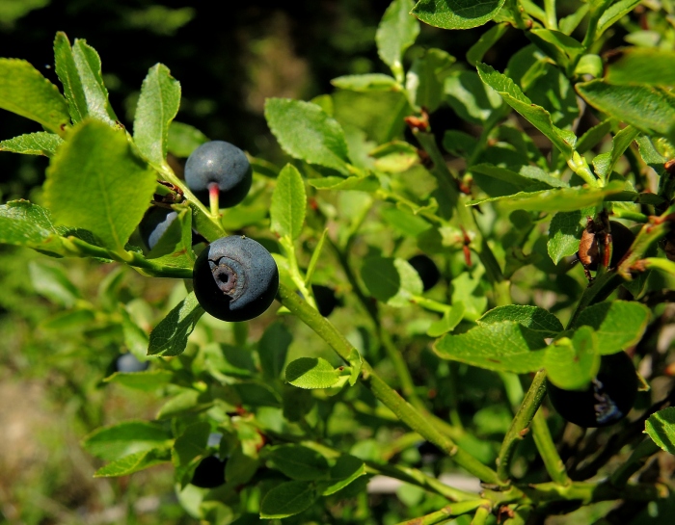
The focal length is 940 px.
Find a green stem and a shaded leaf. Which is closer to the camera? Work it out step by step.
Green stem: at (383, 386), depth: about 10.1 cm
Shaded leaf: at (99, 184), depth: about 7.7 cm
Comparison: 7.7 < 10.1
Closer to the camera: shaded leaf
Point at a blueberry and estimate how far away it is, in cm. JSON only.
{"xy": [600, 394], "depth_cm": 9.7}
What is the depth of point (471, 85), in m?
0.12
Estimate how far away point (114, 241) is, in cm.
8.1
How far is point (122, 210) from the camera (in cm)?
7.9
